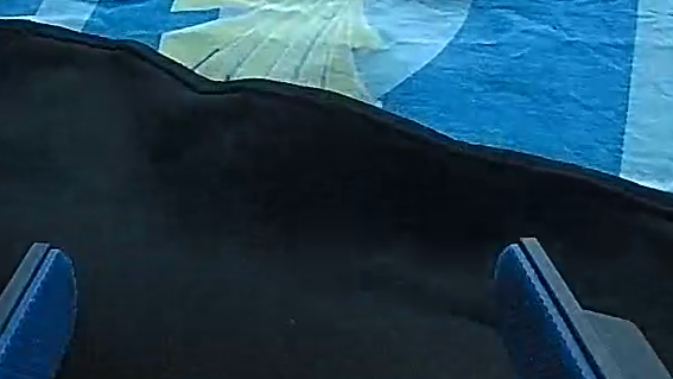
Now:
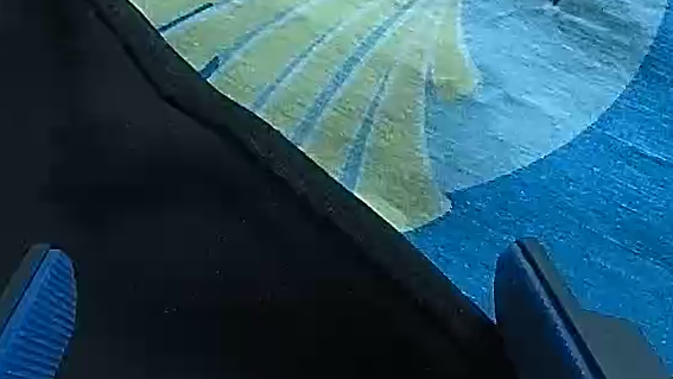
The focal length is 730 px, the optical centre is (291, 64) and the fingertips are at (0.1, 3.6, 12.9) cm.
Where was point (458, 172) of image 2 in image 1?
[381, 85]
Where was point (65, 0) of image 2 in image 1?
[126, 61]
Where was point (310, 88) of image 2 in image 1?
[288, 69]
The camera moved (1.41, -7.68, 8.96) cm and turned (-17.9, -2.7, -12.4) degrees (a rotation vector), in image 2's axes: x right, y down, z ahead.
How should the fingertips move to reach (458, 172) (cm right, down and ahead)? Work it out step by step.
Match in image 1: (381, 85)
Lens distortion: small
With the camera's turn undone = (381, 85) rotated by (17.9, 2.7, 12.4) degrees = (439, -124)
Parallax in y = -124 − 172 = -296 px
Pixels from centre = -124 − 64 = -188 px
Depth = (focal length × move down − pixels from centre × move ahead) ÷ parallax = (730 × (-7.68) − (-188) × 8.96) ÷ (-296) = (-5606.4 − (-1684.48)) ÷ (-296) = -3921.92 ÷ (-296) = 13.2 cm
Right of the camera = (x − centre x) × depth ÷ focal length = (458 − 291) × 13.2 ÷ 730 = 3.0 cm
Down from the camera = (y − centre y) × depth ÷ focal length = (172 − 64) × 13.2 ÷ 730 = 2.0 cm
Offset = (right, down, depth) − fingertips = (3.0, 2.0, 13.2) − (0.1, 3.6, 12.9) = (2.9, -1.6, 0.3) cm
Would the fingertips close on that exact spot? maybe
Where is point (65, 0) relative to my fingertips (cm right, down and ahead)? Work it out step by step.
Match in image 1: (126, 61)
Lens distortion: small
With the camera's turn undone = (126, 61) rotated by (17.9, 2.7, 12.4) degrees = (183, -207)
Parallax in y = -207 − 0 = -207 px
Pixels from centre = -207 − 64 = -271 px
Depth = (focal length × move down − pixels from centre × move ahead) ÷ parallax = (730 × (-7.68) − (-271) × 8.96) ÷ (-207) = (-5606.4 − (-2428.16)) ÷ (-207) = -3178.24 ÷ (-207) = 15.4 cm
Right of the camera = (x − centre x) × depth ÷ focal length = (65 − 291) × 15.4 ÷ 730 = -4.8 cm
Down from the camera = (y − centre y) × depth ÷ focal length = (0 − 64) × 15.4 ÷ 730 = -1.4 cm
Offset = (right, down, depth) − fingertips = (-4.8, -1.4, 15.4) − (0.1, 3.6, 12.9) = (-4.9, -5.0, 2.5) cm
Would the fingertips close on that exact spot? no
